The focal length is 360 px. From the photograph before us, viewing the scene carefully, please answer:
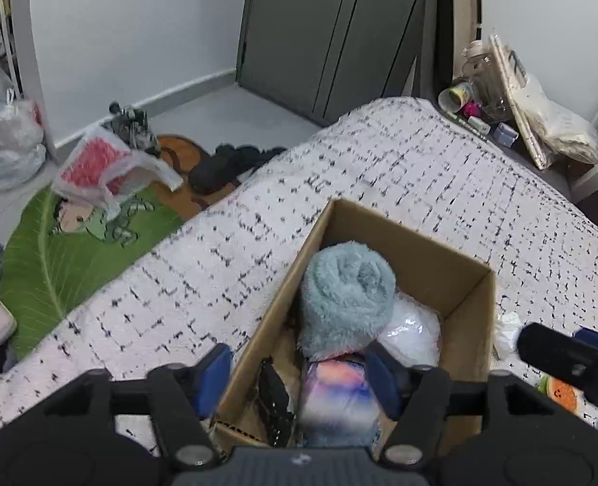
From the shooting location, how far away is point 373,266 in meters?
0.282

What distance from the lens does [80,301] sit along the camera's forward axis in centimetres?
74.0

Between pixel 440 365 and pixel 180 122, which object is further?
pixel 180 122

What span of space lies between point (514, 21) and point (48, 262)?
4.949 feet

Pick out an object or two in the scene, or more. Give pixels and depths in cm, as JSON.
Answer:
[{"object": "cardboard box", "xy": [472, 277], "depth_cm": 28.1}, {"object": "bed", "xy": [400, 176], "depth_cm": 48.2}]

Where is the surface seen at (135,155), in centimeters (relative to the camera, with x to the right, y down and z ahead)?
(-47.4, -26.0, 94.2)

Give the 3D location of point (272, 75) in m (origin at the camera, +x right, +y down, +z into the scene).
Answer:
(-0.115, -0.746, 1.459)

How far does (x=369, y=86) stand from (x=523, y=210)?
2.974 feet

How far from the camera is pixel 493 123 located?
760mm

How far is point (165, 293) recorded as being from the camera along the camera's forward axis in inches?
11.89

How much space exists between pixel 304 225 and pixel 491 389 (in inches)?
12.43

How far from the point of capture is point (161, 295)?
0.300 metres

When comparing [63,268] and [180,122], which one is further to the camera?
[180,122]

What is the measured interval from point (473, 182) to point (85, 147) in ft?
3.375

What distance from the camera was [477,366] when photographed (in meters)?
0.220

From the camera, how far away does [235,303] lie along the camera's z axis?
0.312 metres

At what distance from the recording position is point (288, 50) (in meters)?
1.341
